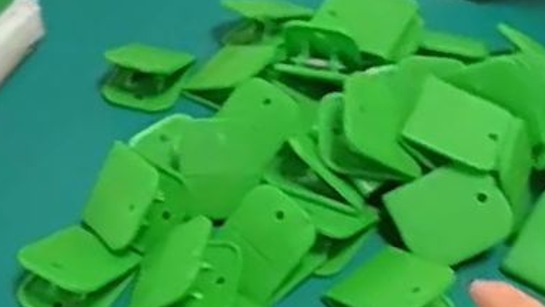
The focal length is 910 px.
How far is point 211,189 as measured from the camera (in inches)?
19.18

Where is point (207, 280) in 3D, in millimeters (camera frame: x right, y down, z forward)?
(-33, 64, 455)

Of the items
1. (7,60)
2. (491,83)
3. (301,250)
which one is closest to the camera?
(301,250)

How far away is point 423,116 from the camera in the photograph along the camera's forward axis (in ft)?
1.587

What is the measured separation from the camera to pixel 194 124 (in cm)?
50.6

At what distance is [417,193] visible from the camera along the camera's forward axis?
482 millimetres

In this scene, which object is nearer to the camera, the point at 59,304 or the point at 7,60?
the point at 59,304

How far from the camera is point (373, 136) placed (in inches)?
18.63

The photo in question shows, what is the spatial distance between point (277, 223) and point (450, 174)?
0.094 metres

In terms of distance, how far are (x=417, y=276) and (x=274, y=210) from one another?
0.080 meters

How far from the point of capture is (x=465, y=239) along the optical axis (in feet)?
1.558

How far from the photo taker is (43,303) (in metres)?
0.461

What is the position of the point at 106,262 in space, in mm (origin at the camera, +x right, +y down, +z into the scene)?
(-85, 55, 463)

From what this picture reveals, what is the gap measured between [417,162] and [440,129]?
21 mm

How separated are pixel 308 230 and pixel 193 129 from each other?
0.092m

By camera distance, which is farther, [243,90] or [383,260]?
[243,90]

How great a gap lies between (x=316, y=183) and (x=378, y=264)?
0.056 m

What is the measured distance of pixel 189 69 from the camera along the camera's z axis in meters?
0.590

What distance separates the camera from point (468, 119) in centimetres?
48.7

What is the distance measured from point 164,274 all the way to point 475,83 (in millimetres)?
202

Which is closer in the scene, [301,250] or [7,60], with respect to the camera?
[301,250]

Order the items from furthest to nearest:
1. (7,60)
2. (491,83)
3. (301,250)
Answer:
(7,60) > (491,83) > (301,250)

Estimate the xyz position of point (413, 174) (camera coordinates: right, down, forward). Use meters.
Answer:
(0.074, 0.011, 0.482)
